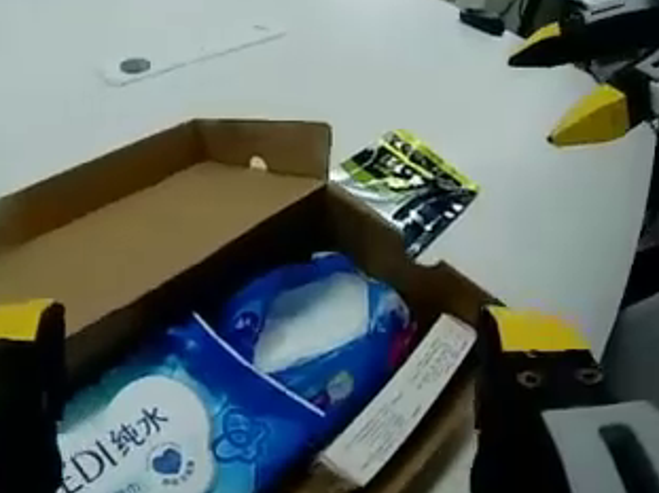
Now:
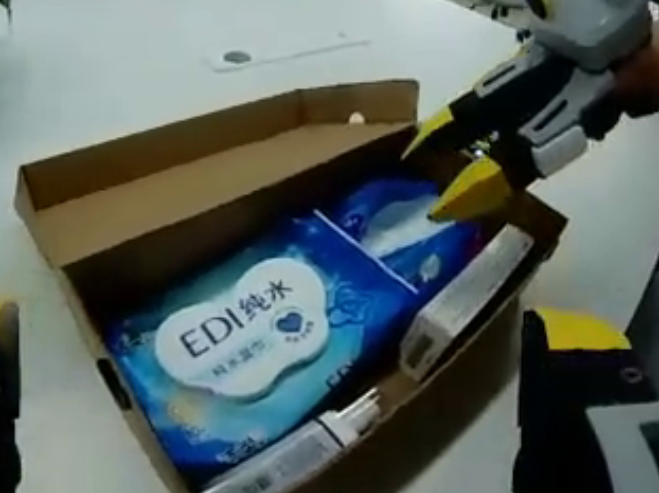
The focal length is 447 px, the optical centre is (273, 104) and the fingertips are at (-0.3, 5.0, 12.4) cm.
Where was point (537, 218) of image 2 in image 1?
[479, 310]
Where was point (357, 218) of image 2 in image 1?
[249, 318]
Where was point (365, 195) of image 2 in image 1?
[257, 290]
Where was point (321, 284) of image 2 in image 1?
[204, 410]
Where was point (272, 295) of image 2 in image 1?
[146, 426]
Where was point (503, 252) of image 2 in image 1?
[434, 359]
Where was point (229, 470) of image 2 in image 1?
out of view
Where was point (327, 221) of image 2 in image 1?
[209, 329]
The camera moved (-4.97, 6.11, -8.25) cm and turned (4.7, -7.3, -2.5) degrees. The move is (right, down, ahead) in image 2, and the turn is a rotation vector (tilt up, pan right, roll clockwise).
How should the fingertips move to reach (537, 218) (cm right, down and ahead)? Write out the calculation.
Same point in image 1: (479, 310)
Lens distortion: too large to triangulate
Depth by eye ≈ 27.7 cm
Right of the camera ≈ 19.2 cm
Down from the camera ≈ 8.3 cm
Offset = (right, down, depth) − fingertips = (19.2, 8.3, 27.7) − (-0.3, 5.0, 12.4) = (19.5, 3.3, 15.3) cm
Between the fingers? no
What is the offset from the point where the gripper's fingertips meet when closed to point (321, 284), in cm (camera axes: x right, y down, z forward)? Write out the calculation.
Same point in image 1: (204, 410)
Lens distortion: too large to triangulate
Depth by eye ≈ 26.2 cm
Right of the camera ≈ 3.0 cm
Down from the camera ≈ 11.2 cm
Offset = (right, down, depth) − fingertips = (3.0, 11.2, 26.2) − (-0.3, 5.0, 12.4) = (3.3, 6.2, 13.8) cm
Between the fingers? no
